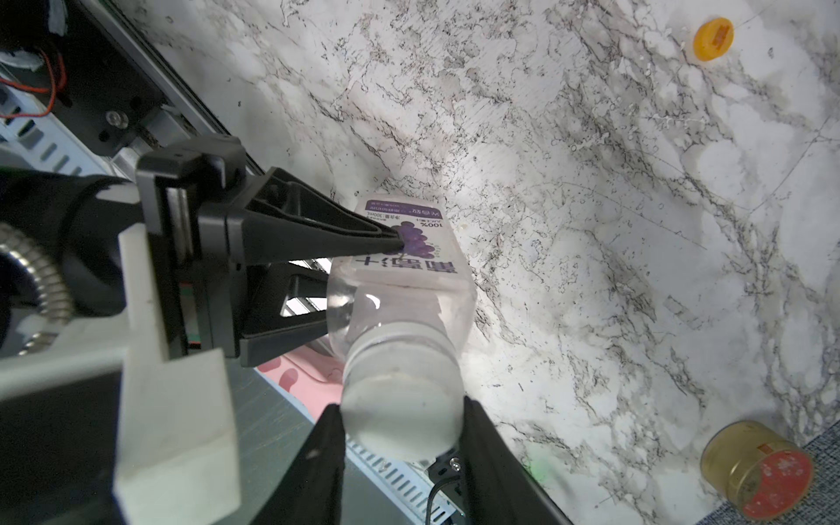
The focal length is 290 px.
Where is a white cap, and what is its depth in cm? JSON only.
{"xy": [404, 385], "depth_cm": 8.4}
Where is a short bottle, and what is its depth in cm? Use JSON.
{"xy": [407, 294], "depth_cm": 13.1}
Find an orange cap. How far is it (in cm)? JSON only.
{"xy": [713, 39], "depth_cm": 25.8}
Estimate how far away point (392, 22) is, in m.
0.238
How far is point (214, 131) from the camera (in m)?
0.244
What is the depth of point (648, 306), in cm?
31.9
